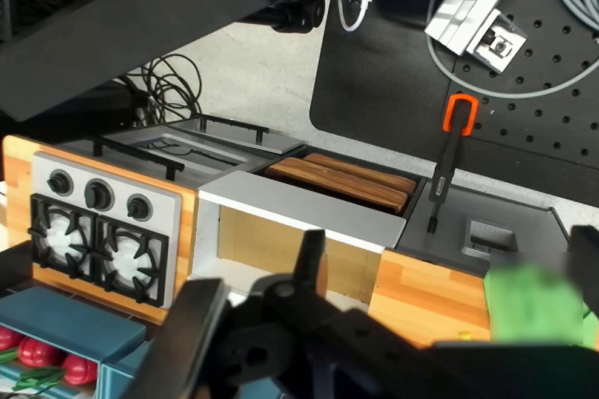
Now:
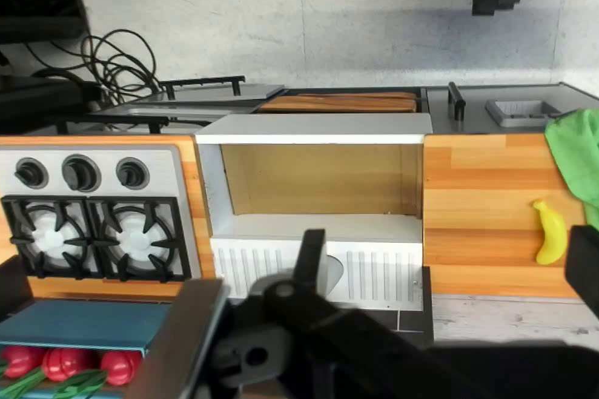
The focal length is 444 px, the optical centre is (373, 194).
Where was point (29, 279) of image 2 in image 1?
[34, 265]
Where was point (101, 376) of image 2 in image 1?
[60, 375]
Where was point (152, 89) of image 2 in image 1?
[191, 111]
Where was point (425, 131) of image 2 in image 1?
[387, 244]
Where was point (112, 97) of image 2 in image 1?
[156, 109]
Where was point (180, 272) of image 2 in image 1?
[154, 297]
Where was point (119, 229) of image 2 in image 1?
[115, 249]
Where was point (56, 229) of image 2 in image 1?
[66, 233]
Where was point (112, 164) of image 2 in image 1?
[126, 196]
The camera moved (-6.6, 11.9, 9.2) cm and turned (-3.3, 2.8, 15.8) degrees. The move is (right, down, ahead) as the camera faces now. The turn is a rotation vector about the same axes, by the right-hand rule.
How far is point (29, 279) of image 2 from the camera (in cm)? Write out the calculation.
In image 1: (34, 265)
Lens distortion: small
Without the rotation = (34, 265) rotated by (3.3, -2.8, -15.8) degrees = (34, 336)
Parallax in y = 336 - 279 = 57 px
Pixels from centre = 336 - 194 = 142 px
Depth = (focal length * move down - pixels from centre * move ahead) / parallax = (444 * 11.9 - 142 * 9.2) / 57 = (5283.6 - 1306.4) / 57 = 3977.2 / 57 = 69.8 cm
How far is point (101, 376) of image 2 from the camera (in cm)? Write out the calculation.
In image 1: (60, 375)
Lens distortion: small
Without the rotation = (60, 375) rotated by (3.3, -2.8, -15.8) degrees = (95, 432)
Parallax in y = 432 - 376 = 56 px
Pixels from centre = 432 - 194 = 238 px
Depth = (focal length * move down - pixels from centre * move ahead) / parallax = (444 * 11.9 - 238 * 9.2) / 56 = (5283.6 - 2189.6) / 56 = 3094 / 56 = 55.2 cm
